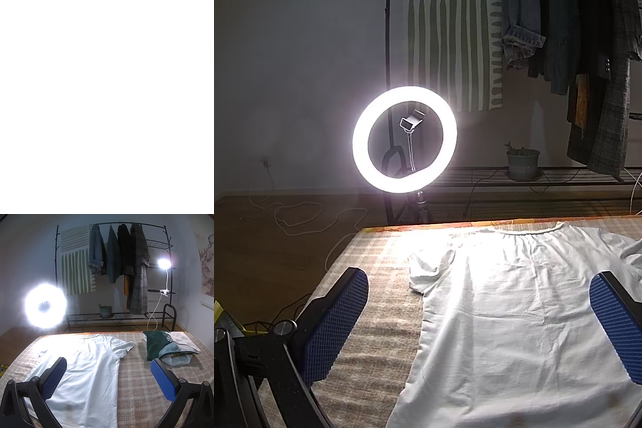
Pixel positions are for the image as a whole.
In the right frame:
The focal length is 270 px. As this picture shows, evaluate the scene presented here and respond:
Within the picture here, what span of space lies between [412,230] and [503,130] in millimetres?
1066

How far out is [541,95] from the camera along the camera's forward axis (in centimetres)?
134.4

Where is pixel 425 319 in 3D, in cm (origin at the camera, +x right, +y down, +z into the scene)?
(-0.9, 17.0, 41.6)

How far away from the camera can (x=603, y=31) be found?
0.664 metres

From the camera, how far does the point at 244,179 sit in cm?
206.3

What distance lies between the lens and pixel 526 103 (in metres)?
1.383

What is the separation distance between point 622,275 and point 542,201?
1094 mm

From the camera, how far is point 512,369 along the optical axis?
0.994ft

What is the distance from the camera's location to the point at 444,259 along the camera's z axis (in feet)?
1.822

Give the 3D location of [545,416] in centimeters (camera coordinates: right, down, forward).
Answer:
(11.8, 23.5, 22.3)

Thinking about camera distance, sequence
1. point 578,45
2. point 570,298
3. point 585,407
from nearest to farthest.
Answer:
point 585,407, point 570,298, point 578,45

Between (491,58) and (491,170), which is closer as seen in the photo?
(491,58)

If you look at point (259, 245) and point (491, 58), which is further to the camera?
point (259, 245)

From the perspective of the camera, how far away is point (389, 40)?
1026 millimetres

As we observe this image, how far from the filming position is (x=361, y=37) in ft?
4.517

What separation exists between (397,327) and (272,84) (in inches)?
79.31

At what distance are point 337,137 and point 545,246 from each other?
1.567 metres
